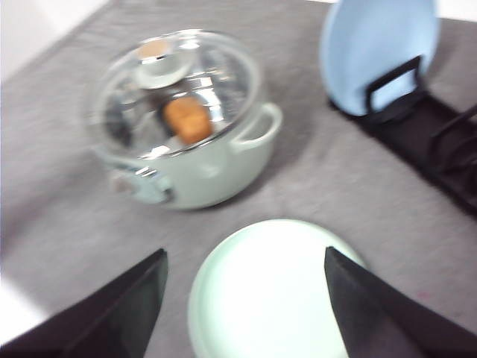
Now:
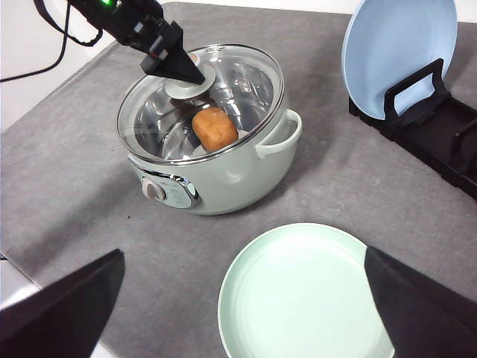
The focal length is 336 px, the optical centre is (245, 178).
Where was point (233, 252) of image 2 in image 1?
[207, 249]
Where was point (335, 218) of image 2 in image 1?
[312, 215]
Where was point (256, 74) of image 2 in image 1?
[232, 64]
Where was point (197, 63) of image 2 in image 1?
[171, 50]
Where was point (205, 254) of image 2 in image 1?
[178, 251]
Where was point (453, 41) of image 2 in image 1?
[434, 36]
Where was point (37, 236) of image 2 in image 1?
out of view
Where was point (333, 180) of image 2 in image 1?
[311, 175]
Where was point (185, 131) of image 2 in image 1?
[156, 121]
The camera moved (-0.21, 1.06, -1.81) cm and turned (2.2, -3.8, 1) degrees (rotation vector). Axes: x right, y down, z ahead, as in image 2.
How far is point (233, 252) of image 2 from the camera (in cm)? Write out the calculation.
Match in image 1: (207, 249)
Lens distortion: small
Without the rotation = (207, 249) rotated by (-2.2, 3.8, -1) degrees = (231, 263)
Parallax in y = 263 - 252 = 11 px
Pixels from centre = 263 - 178 = 85 px
Depth = (focal length * move down - pixels from centre * move ahead) / parallax = (336 * 1.06 - 85 * (-1.81)) / 11 = (356.16 - (-153.85)) / 11 = 510.01 / 11 = 46.4 cm
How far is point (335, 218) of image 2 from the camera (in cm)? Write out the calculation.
Match in image 1: (312, 215)
Lens distortion: small
Without the rotation = (312, 215) rotated by (-2.2, 3.8, -1) degrees = (337, 227)
Parallax in y = 227 - 218 = 9 px, too small to triangulate
Depth by eye: about 46.0 cm
